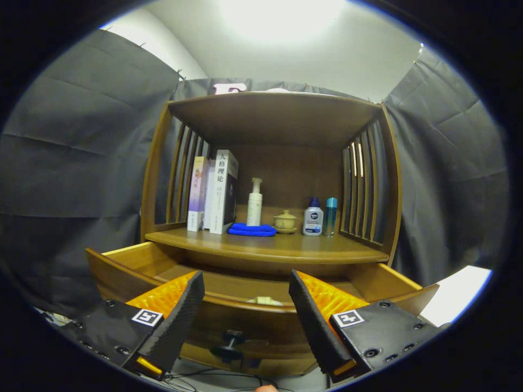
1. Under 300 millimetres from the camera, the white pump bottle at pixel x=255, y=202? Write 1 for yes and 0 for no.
0
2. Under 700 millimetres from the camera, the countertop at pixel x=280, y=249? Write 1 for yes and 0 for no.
1
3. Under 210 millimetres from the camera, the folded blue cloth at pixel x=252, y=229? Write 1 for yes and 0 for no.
0
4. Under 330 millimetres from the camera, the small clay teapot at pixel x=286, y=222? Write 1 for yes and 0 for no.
0
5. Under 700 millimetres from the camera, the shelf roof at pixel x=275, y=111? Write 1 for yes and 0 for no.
1
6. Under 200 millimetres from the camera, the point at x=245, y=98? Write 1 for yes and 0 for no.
0
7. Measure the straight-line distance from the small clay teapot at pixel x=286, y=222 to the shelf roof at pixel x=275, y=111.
It's about 384 millimetres.
